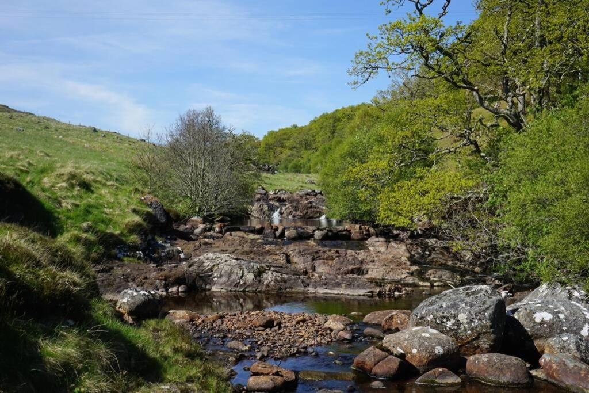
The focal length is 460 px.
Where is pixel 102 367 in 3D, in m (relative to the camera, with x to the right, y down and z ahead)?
(-3.20, 2.85, 7.74)

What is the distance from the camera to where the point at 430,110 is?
28.2 meters

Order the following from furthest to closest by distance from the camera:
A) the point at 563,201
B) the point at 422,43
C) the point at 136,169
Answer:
the point at 136,169 > the point at 422,43 > the point at 563,201

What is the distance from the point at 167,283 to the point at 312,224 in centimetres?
2946

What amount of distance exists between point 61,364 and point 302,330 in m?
9.57

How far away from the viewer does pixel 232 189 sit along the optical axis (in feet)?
149

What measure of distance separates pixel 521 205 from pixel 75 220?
2217 centimetres

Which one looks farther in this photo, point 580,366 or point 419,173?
point 419,173

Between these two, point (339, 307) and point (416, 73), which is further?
point (416, 73)

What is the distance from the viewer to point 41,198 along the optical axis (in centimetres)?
2569

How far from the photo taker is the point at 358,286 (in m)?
22.4

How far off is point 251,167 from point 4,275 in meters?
49.2

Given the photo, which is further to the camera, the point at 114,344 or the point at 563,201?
the point at 563,201

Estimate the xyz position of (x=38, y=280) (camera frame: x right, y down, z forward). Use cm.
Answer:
(-477, 156, 866)

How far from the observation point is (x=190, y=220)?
134 ft

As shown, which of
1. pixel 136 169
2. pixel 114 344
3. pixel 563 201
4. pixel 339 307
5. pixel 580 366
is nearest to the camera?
pixel 114 344

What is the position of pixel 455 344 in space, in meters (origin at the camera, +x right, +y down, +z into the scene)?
(4.46, 4.10, 12.90)

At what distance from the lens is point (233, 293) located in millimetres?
21766

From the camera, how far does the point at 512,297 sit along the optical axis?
2056 cm

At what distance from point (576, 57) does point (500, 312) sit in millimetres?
16661

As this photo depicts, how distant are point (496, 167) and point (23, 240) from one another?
22973mm

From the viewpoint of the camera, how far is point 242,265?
2322 centimetres

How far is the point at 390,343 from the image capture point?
13.2 m
